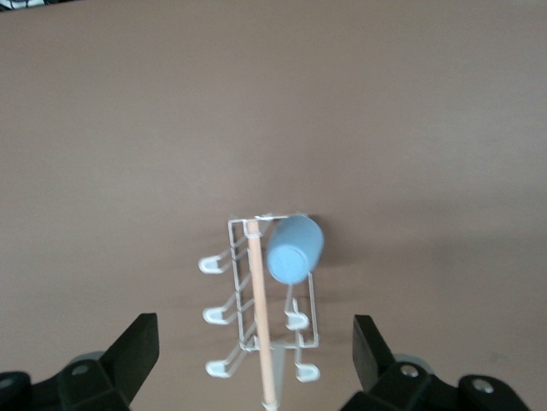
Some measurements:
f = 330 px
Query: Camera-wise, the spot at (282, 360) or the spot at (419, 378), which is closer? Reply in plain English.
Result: The spot at (419, 378) is closer.
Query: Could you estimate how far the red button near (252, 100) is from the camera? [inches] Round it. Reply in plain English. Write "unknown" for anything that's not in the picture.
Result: unknown
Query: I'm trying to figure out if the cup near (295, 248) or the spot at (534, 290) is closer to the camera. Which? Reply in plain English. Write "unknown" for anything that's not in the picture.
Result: Looks like the cup near (295, 248).
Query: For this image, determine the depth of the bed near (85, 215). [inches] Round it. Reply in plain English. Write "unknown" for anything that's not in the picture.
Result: unknown
